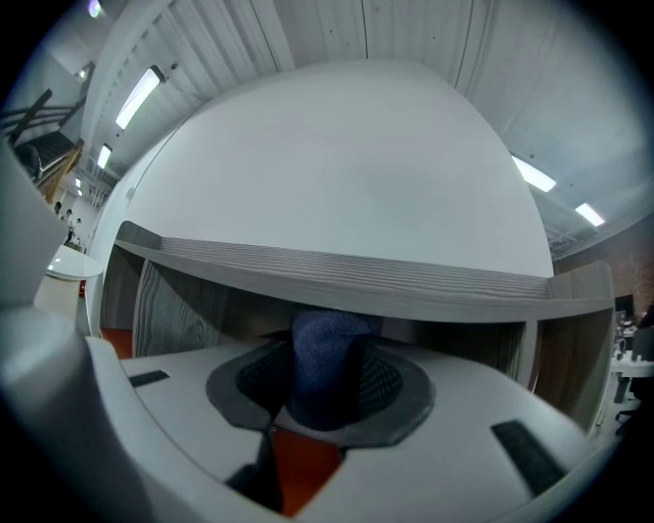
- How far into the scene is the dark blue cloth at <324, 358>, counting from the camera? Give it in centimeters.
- About 7.5 centimeters from the camera.
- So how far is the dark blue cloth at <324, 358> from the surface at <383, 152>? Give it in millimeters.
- 344 millimeters or so.
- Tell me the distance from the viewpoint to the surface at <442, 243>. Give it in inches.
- It's roughly 7.6 inches from the lens.
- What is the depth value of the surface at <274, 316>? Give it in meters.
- Around 0.211 meters.
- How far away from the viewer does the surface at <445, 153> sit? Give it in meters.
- The surface at <445, 153> sits about 0.243 meters away.
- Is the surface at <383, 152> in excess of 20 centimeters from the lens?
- yep
